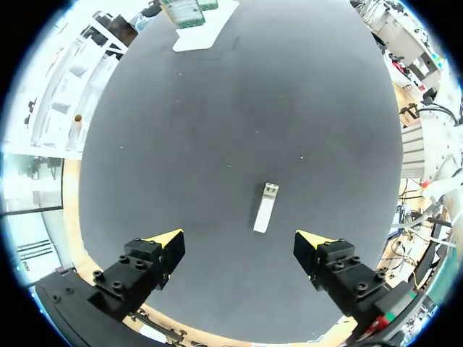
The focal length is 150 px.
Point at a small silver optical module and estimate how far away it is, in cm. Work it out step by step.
Pixel: (264, 209)
Opposite edges: (258, 232), (272, 183)
Size in the image = sqrt((272 - 258)^2 + (232 - 183)^2) = 51 px
True size: about 5.9 cm
Distance from the camera = focal length * true size / size in the image = 150 * 5.9 / 51 = 17.4 cm
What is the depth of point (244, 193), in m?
0.177
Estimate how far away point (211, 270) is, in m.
0.178
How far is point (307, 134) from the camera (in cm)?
17.0
